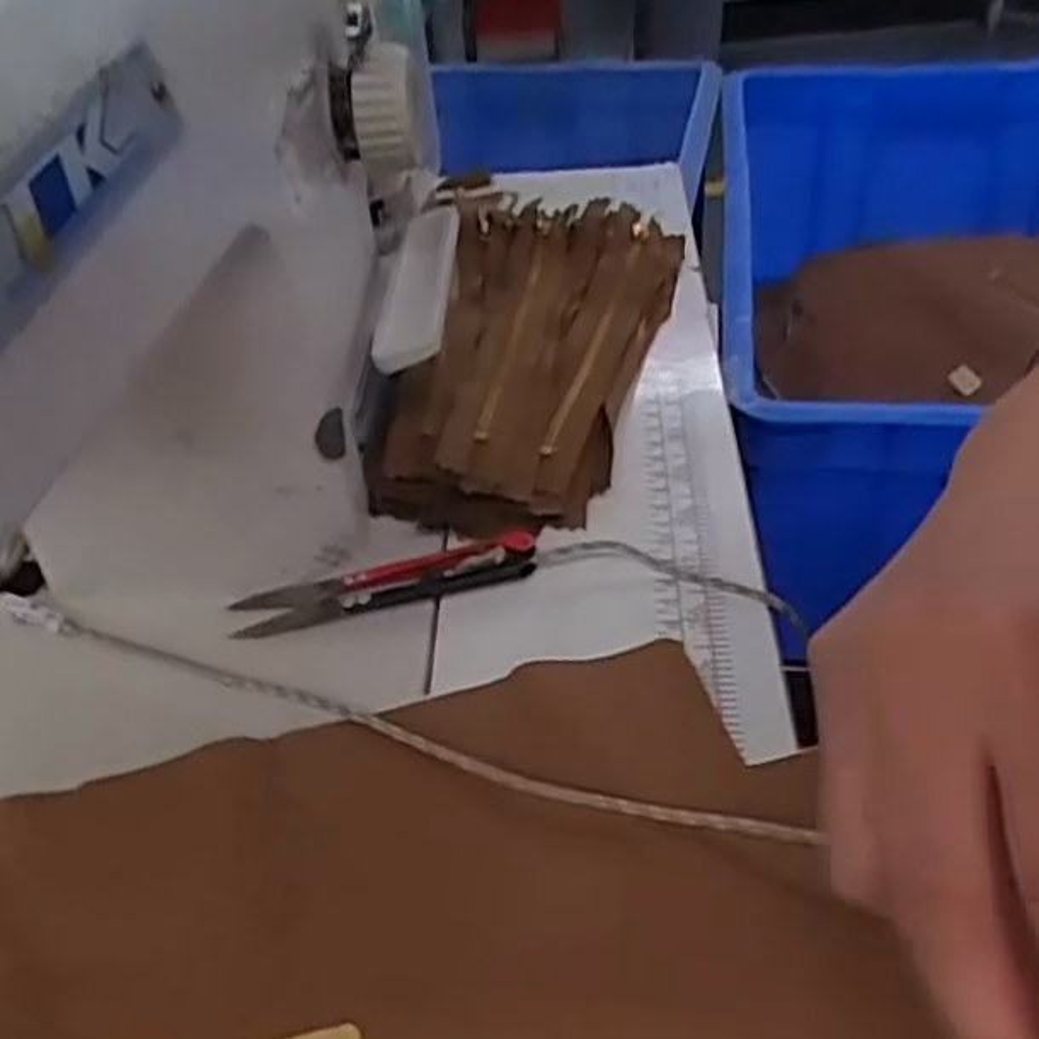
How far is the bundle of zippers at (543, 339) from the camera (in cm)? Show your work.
Opposite edges: (568, 207), (474, 536)
Physical size ≈ 15.0 cm
Size in pixels = √((568 - 474)² + (536 - 207)²) = 342 px
Focal length ≈ 1110 px
Distance from the camera = focal length · physical size / size in pixels = 1110 · 15.0 / 342 = 48.7 cm
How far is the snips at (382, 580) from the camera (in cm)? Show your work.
Opposite edges: (231, 611), (536, 543)
Physical size ≈ 10.7 cm
Size in pixels = √((536 - 231)² + (611 - 543)²) = 312 px
Distance from the camera = focal length · physical size / size in pixels = 1110 · 10.7 / 312 = 38.1 cm
